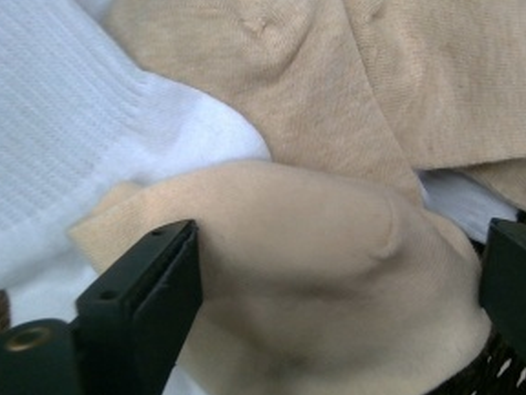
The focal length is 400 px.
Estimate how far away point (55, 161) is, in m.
0.107
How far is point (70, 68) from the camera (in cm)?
10.4
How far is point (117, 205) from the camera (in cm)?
10.0
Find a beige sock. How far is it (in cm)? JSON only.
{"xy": [342, 322], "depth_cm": 9.6}
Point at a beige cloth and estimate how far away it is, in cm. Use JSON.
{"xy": [490, 90], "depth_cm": 12.0}
